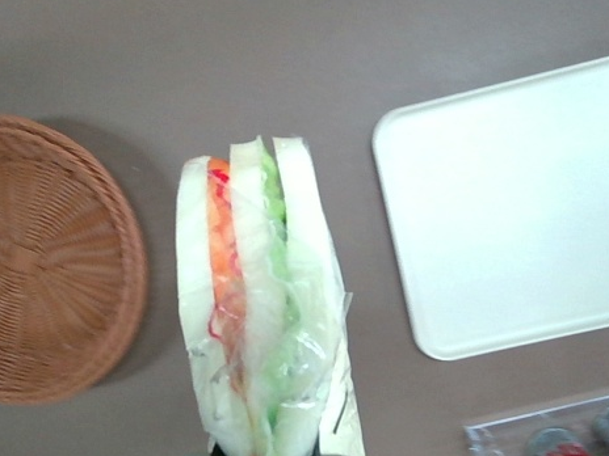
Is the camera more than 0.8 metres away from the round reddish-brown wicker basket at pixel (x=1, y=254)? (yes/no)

No.

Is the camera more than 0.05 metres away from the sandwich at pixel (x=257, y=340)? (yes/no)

Yes.

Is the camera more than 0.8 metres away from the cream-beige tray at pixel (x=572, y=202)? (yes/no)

No.

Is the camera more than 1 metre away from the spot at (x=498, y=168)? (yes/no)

No.

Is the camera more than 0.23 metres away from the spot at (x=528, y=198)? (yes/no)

Yes.

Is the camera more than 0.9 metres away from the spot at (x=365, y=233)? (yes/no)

No.

